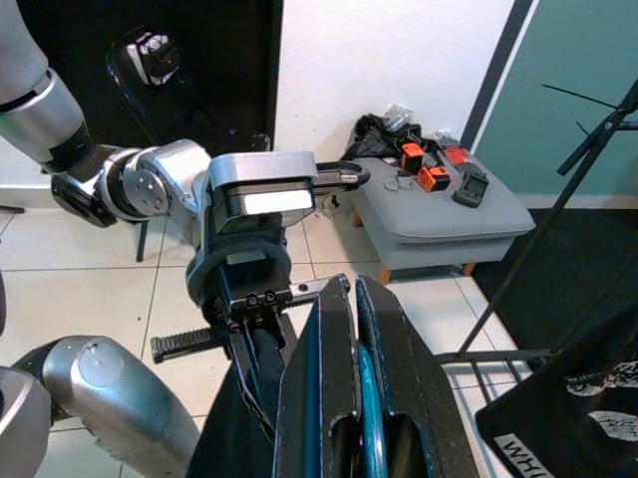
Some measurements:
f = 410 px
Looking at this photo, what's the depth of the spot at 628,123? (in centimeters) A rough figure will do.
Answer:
69 cm.
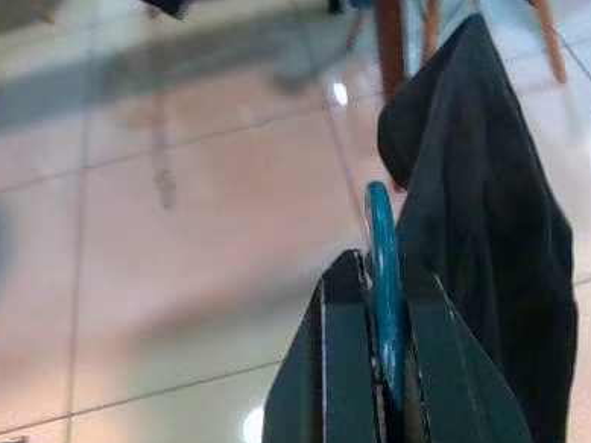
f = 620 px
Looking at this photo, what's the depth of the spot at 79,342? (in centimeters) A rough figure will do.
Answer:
108 cm.
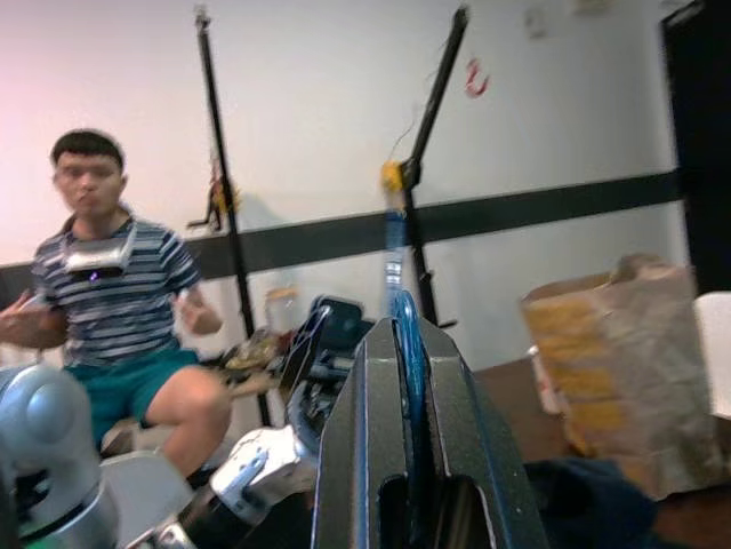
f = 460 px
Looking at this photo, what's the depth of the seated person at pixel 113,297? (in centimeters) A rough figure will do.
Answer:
114 cm.
